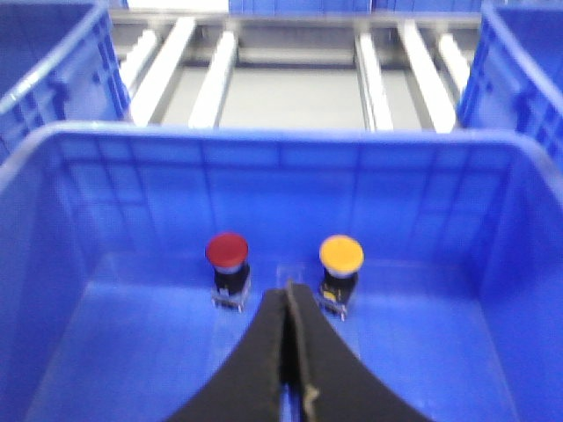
How far is the blue crate located at <59, 69> from the yellow button located at <340, 254>? Reply in plain English.
Approximately 379 mm.
Is the yellow button located at <340, 254> more than 20 mm in width?
yes
Can I get the width of the red button located at <227, 248>? Reply in plain English.
roughly 37 mm
